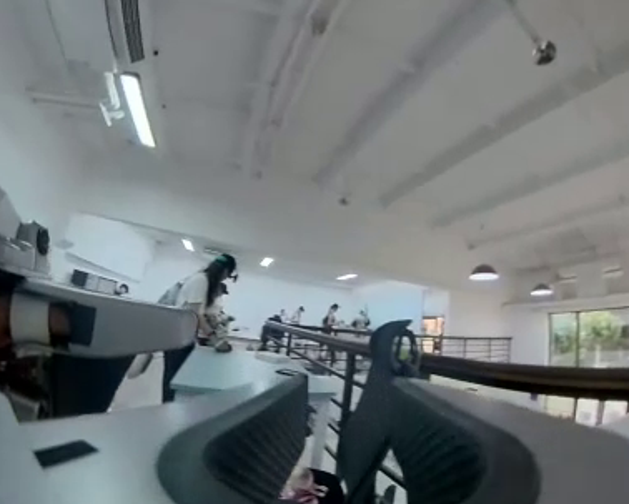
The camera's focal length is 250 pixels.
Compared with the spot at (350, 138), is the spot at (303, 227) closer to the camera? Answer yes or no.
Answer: no
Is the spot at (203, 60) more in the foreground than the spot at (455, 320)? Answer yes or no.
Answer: yes
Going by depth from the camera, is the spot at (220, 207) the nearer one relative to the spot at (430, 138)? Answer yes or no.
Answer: no
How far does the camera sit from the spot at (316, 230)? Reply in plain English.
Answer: Looking through the camera, the spot at (316, 230) is about 4.62 metres away.
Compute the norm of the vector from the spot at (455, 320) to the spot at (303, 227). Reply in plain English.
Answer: Taking depth into account, the spot at (455, 320) and the spot at (303, 227) are 3.74 metres apart.
